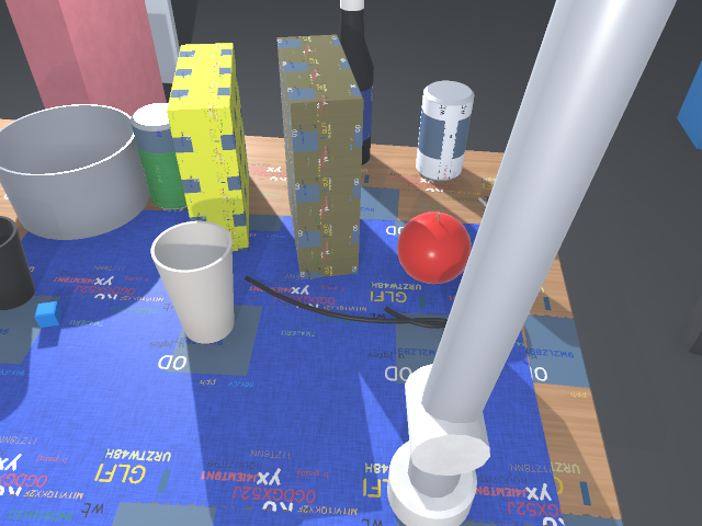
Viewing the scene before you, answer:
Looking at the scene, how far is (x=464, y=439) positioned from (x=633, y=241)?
2.013m

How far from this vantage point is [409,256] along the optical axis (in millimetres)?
623

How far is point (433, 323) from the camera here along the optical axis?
608 mm

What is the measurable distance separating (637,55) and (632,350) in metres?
1.734

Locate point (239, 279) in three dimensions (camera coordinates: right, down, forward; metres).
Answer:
(-0.127, 0.019, 0.661)

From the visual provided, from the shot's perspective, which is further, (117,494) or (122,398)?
(122,398)

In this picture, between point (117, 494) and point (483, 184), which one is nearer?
point (117, 494)

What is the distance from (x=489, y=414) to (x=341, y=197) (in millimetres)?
255

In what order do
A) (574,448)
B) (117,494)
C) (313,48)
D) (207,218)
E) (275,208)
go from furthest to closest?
1. (275,208)
2. (207,218)
3. (313,48)
4. (574,448)
5. (117,494)

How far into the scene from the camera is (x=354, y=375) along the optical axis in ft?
1.849

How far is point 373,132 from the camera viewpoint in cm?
269.4

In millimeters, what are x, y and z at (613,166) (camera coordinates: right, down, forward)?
(1135, -419, 2505)

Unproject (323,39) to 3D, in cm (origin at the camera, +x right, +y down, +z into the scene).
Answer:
(-3.0, -24.2, 62.8)

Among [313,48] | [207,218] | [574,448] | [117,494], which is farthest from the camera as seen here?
[207,218]

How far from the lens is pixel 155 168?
2.328 ft

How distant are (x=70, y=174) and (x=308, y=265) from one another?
286 mm

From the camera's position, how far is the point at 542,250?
0.895ft

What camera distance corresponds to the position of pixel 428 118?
76.2 centimetres

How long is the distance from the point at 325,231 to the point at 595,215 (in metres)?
1.894

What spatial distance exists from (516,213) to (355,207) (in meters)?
0.352

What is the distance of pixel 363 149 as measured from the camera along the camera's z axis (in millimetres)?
828

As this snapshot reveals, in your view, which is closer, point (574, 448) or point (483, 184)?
point (574, 448)

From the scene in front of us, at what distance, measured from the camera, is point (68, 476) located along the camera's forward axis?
0.483m
